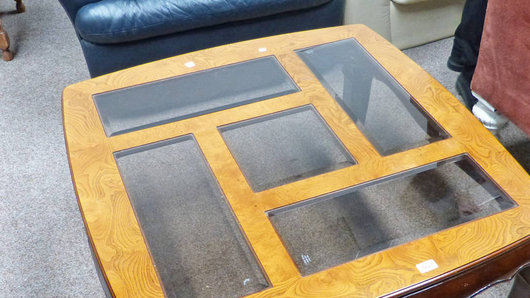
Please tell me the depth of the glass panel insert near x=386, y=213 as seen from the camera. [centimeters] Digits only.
198.4
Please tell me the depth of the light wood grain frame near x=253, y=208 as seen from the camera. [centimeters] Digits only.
194.1
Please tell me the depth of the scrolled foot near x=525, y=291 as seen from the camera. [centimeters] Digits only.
209.3
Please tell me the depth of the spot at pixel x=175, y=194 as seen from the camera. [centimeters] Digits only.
203.1
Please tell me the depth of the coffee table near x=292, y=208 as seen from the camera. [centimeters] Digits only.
194.9
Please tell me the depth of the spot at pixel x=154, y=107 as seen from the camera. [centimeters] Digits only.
226.0
